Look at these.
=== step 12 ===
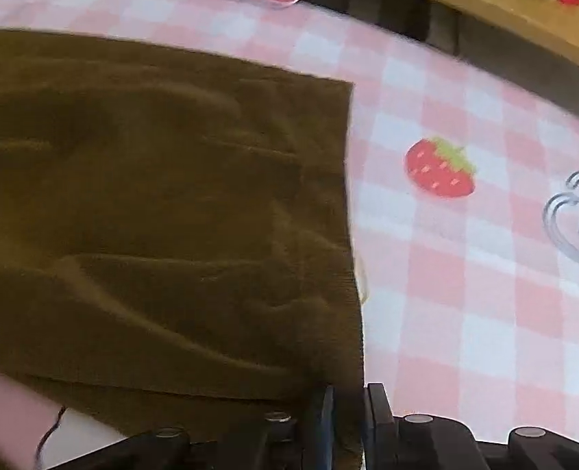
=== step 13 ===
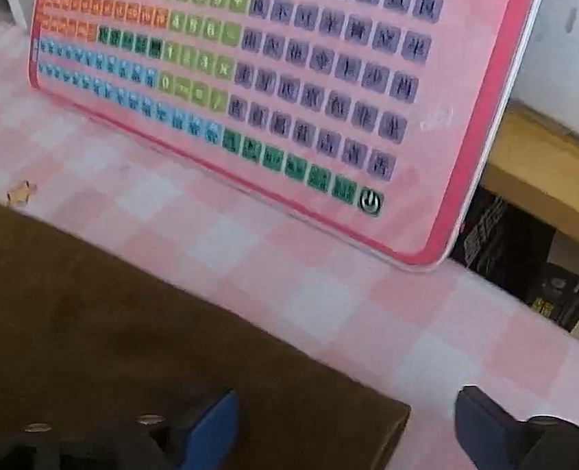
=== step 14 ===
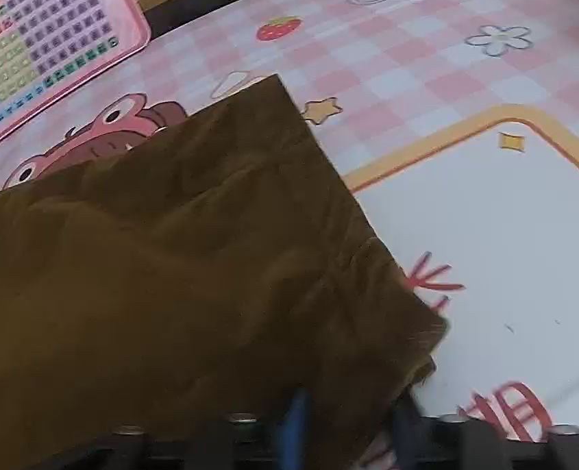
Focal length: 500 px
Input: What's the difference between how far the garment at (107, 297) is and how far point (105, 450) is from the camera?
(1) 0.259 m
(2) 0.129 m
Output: 2
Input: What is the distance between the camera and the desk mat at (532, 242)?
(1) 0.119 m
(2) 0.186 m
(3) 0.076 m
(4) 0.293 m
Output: 2
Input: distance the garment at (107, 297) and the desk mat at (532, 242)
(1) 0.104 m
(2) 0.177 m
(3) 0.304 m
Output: 2
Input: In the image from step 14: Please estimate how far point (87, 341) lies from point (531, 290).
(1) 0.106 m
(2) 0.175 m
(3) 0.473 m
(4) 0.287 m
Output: 2
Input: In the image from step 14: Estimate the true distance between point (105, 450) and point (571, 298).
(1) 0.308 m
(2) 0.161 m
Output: 2
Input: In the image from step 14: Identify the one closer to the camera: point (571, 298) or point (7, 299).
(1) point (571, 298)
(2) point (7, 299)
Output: 1
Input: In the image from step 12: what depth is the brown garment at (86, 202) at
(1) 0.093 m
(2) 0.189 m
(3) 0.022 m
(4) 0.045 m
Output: 2
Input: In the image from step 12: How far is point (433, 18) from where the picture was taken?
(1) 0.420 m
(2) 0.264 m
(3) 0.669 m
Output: 1
